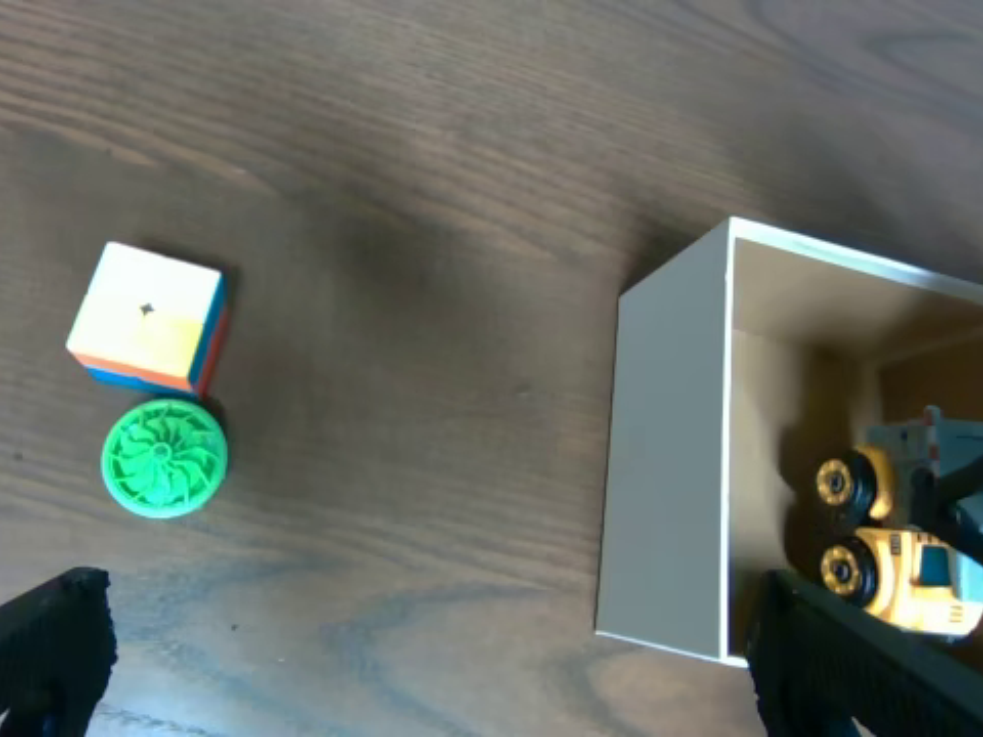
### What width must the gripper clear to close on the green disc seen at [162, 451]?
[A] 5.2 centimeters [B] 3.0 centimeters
A

